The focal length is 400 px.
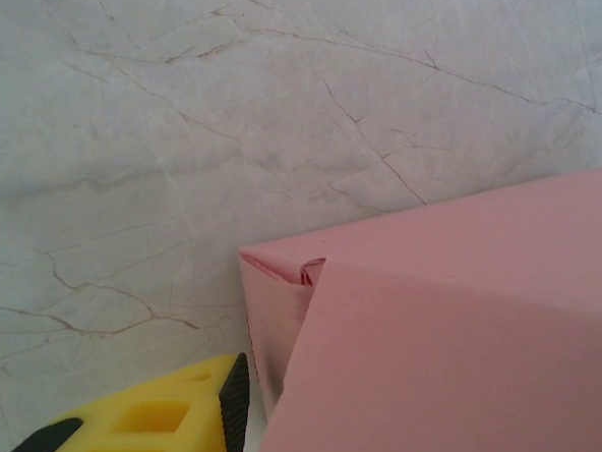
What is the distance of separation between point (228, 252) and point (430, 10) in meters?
0.107

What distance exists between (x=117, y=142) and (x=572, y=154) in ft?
0.594

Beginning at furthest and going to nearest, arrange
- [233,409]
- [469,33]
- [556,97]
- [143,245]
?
[556,97] → [469,33] → [143,245] → [233,409]

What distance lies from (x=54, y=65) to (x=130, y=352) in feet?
0.224

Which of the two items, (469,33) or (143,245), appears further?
(469,33)

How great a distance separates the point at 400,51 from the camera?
130mm

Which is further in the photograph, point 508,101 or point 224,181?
point 508,101

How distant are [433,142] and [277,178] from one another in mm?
60

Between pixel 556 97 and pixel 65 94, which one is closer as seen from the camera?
pixel 65 94

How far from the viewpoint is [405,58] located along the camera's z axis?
0.428ft

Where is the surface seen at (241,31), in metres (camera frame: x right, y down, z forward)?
(-0.016, -0.052, 0.106)

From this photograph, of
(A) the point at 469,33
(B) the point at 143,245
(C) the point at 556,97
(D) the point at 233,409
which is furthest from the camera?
(C) the point at 556,97

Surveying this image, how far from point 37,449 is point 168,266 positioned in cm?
5.0

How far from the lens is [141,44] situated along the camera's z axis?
9.5cm

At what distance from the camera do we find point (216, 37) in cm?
10.3

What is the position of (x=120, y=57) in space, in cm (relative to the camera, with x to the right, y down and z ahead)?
(-4.3, -4.0, 9.4)

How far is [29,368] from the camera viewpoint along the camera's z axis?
0.088m

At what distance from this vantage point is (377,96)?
4.97 inches

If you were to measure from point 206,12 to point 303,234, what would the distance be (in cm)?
6.4

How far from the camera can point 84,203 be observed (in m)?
0.092

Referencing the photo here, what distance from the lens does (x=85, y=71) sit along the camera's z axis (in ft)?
0.297

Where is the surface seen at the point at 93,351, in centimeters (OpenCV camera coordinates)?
(-4.9, 2.9, 9.3)

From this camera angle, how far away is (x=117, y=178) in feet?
0.310
